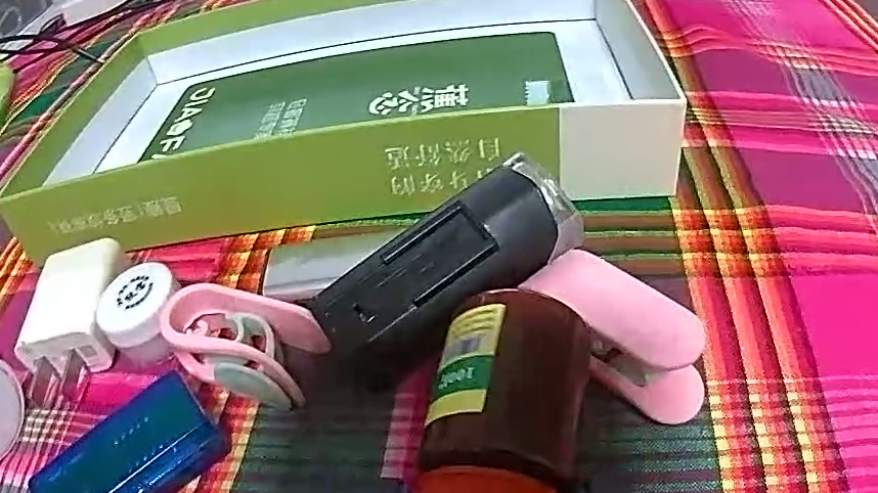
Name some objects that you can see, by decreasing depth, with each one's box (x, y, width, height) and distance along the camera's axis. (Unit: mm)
white round container: [96, 262, 82, 104]; 155 mm
pink clip: [162, 282, 168, 73]; 154 mm
white power adapter: [15, 238, 111, 136]; 154 mm
pink clip: [160, 284, 145, 123]; 143 mm
black flashlight: [307, 153, 277, 234]; 141 mm
pink clip: [523, 250, 182, 174]; 126 mm

